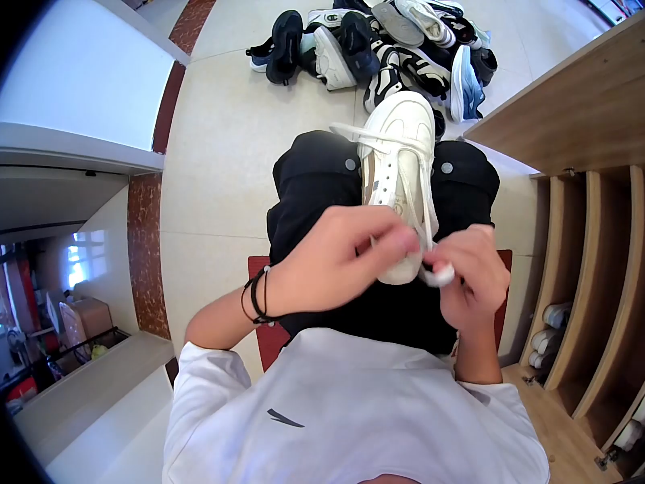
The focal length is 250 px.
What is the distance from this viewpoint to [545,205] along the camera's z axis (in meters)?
0.689

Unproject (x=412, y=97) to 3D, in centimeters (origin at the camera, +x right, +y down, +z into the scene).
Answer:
(10.2, -17.3, 24.6)

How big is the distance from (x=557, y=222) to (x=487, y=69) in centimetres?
60.4

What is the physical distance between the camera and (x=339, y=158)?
284mm

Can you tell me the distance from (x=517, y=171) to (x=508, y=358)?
0.805 metres

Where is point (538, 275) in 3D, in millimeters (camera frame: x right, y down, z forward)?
(865, 136, 715)

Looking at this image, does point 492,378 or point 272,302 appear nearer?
point 272,302

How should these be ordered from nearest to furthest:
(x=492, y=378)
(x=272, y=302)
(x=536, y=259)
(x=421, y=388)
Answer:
(x=272, y=302) < (x=421, y=388) < (x=492, y=378) < (x=536, y=259)

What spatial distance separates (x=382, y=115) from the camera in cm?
26.9

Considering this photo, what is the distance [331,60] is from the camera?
638 millimetres

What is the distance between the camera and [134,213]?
95.0cm

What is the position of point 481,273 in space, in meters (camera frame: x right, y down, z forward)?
(0.129, 0.026, 0.172)

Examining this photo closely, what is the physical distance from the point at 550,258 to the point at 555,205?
185mm

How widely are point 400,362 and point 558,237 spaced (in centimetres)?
73.2

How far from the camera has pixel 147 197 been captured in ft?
3.058

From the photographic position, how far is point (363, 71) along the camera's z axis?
61.3 centimetres

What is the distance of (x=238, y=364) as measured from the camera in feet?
1.035

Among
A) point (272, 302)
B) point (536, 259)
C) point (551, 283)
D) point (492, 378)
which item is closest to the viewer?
point (272, 302)

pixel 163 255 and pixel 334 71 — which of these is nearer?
pixel 334 71

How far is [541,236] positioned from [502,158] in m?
0.351

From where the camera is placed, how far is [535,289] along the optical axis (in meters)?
0.724

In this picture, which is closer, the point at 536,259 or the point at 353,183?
the point at 353,183

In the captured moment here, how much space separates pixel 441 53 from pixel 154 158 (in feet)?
3.960
